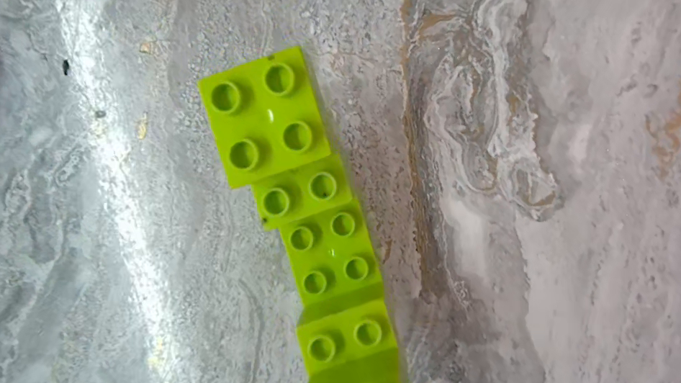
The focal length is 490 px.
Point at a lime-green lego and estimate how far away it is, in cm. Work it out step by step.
Location: (256, 98)
Edges: (213, 134), (316, 100)
Apparent span = sqrt((316 - 213)^2 + (134 - 100)^2) = 108 px
Physical span ≈ 3.1 cm
Depth = focal length * physical span / apparent span = 490 * 3.1 / 108 = 14.1 cm
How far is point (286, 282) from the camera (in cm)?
22.2
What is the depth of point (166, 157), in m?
0.22
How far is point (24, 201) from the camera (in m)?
0.22
